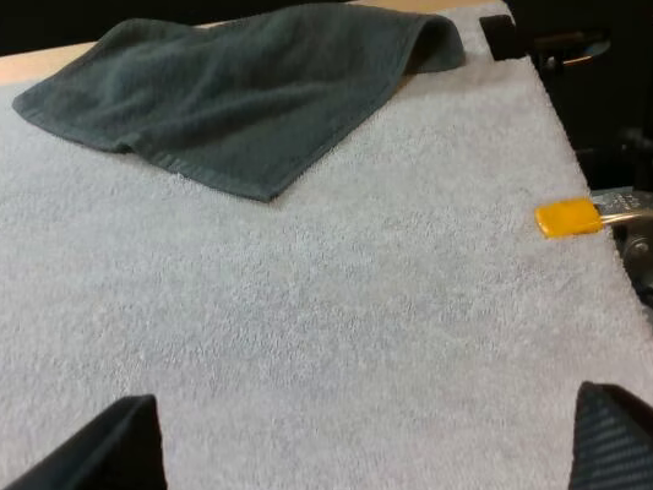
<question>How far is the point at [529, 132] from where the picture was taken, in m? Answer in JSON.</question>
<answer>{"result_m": 0.538}</answer>
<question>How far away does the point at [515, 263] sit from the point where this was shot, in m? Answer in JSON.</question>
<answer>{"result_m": 0.447}</answer>
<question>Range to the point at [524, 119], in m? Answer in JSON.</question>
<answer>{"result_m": 0.550}</answer>
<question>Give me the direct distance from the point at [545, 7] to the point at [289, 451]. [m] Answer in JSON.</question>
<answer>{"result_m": 0.975}</answer>
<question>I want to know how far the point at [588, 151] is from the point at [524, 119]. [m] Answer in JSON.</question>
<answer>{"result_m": 0.868}</answer>
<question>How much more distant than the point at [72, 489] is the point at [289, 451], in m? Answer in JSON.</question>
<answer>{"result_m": 0.292}</answer>
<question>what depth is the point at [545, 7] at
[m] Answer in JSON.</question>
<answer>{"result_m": 1.155}</answer>
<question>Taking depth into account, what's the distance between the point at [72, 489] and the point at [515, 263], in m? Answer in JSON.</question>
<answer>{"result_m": 0.392}</answer>
